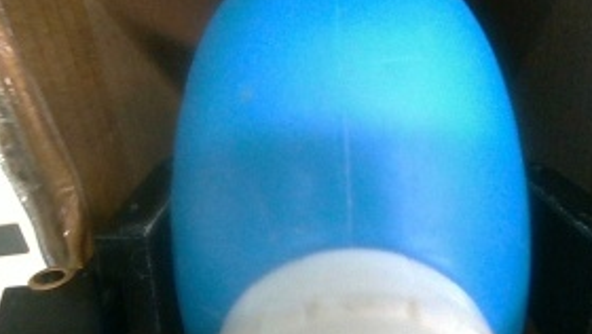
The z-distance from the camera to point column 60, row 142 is 63mm.
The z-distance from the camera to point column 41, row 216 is 64mm.
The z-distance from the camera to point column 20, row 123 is 65mm.
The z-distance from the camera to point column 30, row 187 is 64mm.
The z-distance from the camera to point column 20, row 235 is 290mm.
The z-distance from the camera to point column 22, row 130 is 65mm.
